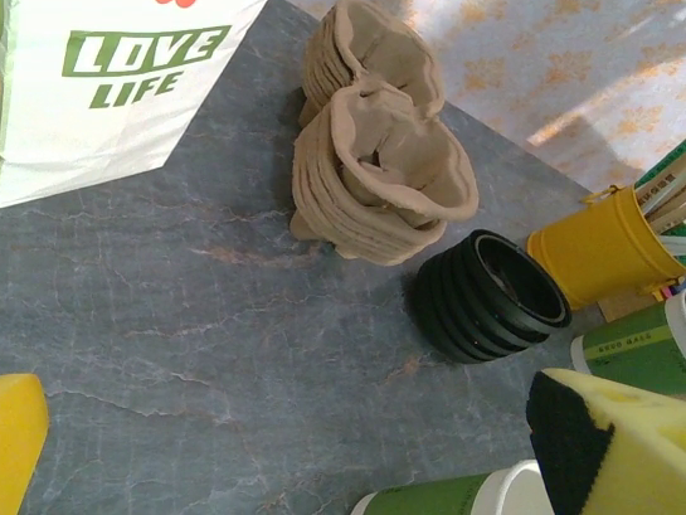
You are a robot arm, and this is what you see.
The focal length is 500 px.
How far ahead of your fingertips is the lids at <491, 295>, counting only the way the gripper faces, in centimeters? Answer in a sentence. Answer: The along-axis distance from the fingertips to the lids at <491, 295> works out to 20.7 centimeters.
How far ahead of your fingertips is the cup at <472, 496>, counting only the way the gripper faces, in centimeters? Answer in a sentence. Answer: The along-axis distance from the fingertips to the cup at <472, 496> works out to 7.2 centimeters.
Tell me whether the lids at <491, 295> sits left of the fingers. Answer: No.
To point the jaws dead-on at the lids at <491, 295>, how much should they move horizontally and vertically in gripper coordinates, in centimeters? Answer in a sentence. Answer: The alignment correction needed for the lids at <491, 295> in gripper coordinates is 14.0 centimeters to the right and 12.1 centimeters down.
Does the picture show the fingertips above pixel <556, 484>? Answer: Yes.
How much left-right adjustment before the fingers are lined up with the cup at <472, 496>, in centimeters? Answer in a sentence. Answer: Lining my fingers up with the cup at <472, 496> takes a sideways move of 8.4 centimeters to the right.
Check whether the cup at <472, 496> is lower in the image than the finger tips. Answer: Yes.
